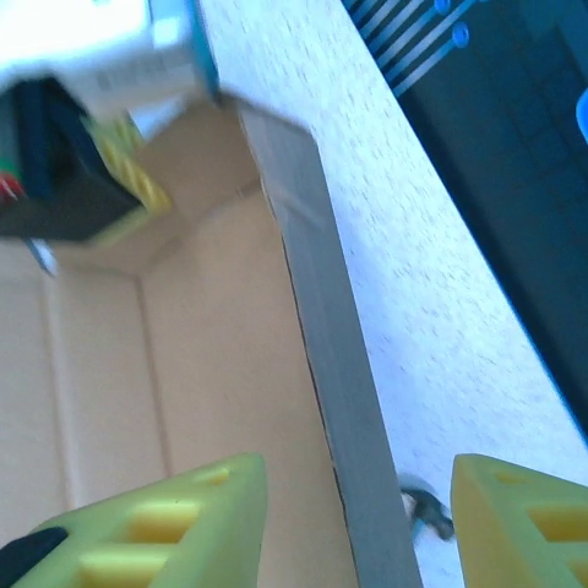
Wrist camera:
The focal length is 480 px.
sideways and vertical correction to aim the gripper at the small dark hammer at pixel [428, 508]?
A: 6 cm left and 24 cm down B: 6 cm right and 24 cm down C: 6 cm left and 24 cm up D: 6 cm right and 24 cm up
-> B
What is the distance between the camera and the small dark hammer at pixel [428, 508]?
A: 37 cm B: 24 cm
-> A
